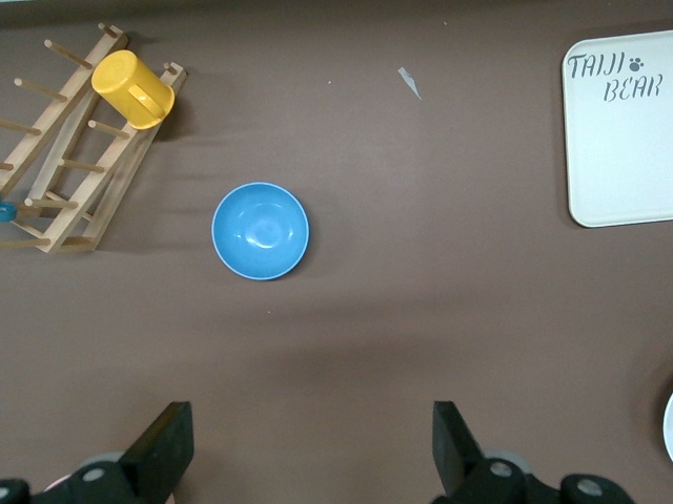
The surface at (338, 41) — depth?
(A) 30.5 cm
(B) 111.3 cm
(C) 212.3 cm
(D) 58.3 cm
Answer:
D
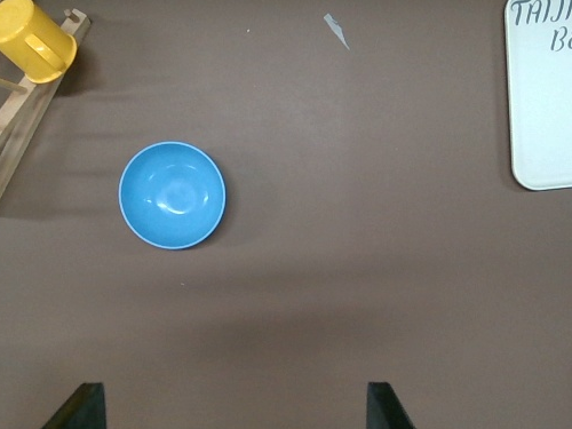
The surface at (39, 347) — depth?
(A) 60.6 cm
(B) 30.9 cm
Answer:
A
